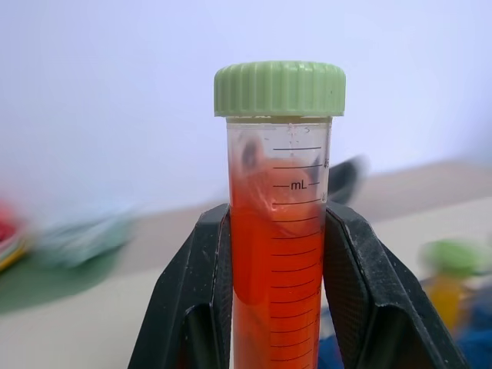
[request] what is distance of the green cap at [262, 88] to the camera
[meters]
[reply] The depth is 0.067m.
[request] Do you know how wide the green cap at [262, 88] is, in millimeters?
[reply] Maybe 12mm.
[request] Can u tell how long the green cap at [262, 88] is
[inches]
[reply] It comes to about 1.2in.
